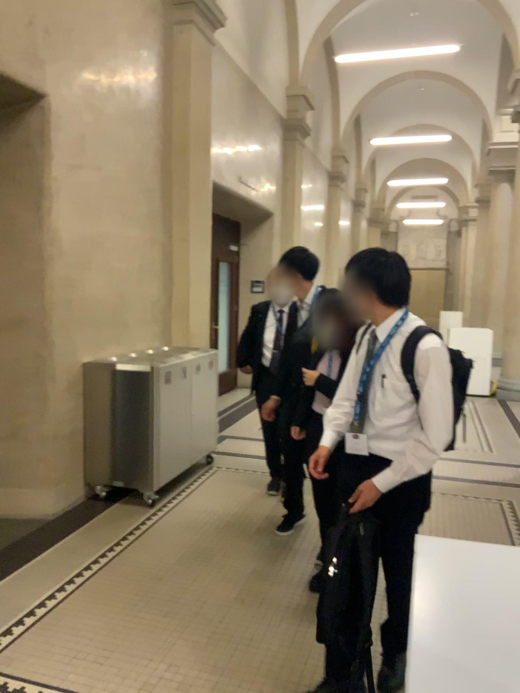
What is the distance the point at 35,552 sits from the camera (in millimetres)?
3359

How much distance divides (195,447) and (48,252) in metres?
2.03

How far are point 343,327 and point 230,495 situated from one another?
218cm

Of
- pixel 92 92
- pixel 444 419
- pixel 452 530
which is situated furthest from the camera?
pixel 92 92

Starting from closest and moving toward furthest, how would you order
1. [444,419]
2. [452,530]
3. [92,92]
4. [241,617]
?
[444,419] → [241,617] → [452,530] → [92,92]

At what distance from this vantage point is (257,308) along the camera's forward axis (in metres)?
4.41

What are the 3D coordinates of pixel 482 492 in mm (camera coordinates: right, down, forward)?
(1673, 1154, 4367)

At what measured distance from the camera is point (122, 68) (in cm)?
455

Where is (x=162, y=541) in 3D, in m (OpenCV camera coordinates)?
(-0.58, 1.22, 3.52)

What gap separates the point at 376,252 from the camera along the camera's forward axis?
2088mm

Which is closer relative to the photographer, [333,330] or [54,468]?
[333,330]

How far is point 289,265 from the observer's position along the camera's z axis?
339 cm

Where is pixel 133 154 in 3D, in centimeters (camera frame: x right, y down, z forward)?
(-104, -152, 480)

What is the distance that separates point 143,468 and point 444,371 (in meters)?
2.65

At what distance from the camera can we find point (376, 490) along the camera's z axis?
2.00 meters

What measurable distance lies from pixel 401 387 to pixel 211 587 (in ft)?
5.33

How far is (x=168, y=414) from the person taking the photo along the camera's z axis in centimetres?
426

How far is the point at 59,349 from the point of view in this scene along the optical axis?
156 inches

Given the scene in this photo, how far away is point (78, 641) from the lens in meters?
2.53

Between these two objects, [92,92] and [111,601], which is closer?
[111,601]

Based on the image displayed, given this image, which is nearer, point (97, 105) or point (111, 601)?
point (111, 601)

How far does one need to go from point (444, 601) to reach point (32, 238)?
3.41m

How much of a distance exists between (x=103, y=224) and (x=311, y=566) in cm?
283
